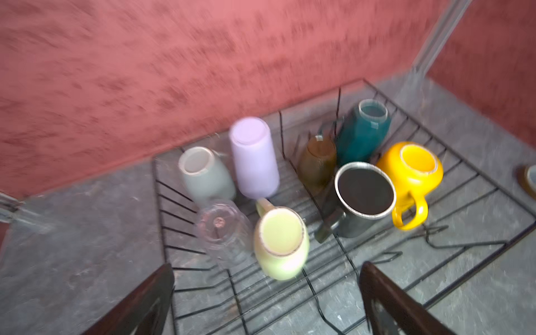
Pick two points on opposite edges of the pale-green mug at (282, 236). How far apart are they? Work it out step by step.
Actual size ≈ 9.0 cm
Opposite edges: (278, 280), (285, 207)
Size in the image = √((285 − 278)² + (280 − 207)²) = 73 px
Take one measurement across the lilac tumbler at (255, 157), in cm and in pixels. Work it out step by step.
Actual size ≈ 6.9 cm
Opposite edges: (233, 162), (275, 153)
Size in the image = √((275 − 233)² + (162 − 153)²) = 43 px
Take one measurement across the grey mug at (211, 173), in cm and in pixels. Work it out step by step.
Actual size ≈ 7.1 cm
Opposite edges: (184, 185), (226, 167)
Size in the image = √((226 − 184)² + (185 − 167)²) = 46 px
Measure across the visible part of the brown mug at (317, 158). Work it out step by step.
Actual size ≈ 10.6 cm
Opposite edges: (310, 191), (323, 136)
Size in the image = √((323 − 310)² + (191 − 136)²) = 57 px
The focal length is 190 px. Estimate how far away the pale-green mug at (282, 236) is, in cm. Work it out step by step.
Depth = focal length × actual size ÷ size in the image = 190 × 9.0 ÷ 73 = 23.4 cm
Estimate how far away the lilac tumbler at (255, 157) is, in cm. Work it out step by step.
Depth = focal length × actual size ÷ size in the image = 190 × 6.9 ÷ 43 = 30.5 cm
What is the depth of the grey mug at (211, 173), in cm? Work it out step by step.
Depth = focal length × actual size ÷ size in the image = 190 × 7.1 ÷ 46 = 29.3 cm
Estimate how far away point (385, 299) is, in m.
0.075
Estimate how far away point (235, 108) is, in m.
0.489
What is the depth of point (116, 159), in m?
0.469
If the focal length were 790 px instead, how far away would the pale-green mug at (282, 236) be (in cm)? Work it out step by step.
Depth = focal length × actual size ÷ size in the image = 790 × 9.0 ÷ 73 = 97.4 cm
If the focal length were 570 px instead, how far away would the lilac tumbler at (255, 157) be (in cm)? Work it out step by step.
Depth = focal length × actual size ÷ size in the image = 570 × 6.9 ÷ 43 = 91.5 cm
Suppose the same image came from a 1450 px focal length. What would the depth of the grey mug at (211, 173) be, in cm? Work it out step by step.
Depth = focal length × actual size ÷ size in the image = 1450 × 7.1 ÷ 46 = 223.8 cm
